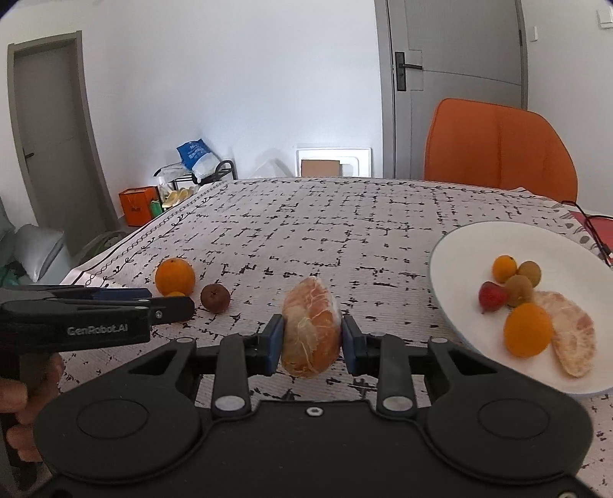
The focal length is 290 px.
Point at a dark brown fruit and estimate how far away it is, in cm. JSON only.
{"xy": [213, 296], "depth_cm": 23.0}
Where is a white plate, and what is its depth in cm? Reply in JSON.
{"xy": [463, 258], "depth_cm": 23.0}
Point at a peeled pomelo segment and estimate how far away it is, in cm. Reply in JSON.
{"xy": [311, 315], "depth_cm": 13.3}
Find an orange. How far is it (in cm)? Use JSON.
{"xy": [528, 329], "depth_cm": 14.5}
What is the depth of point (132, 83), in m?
1.683
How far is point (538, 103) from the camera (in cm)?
101.6
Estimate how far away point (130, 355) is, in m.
0.191
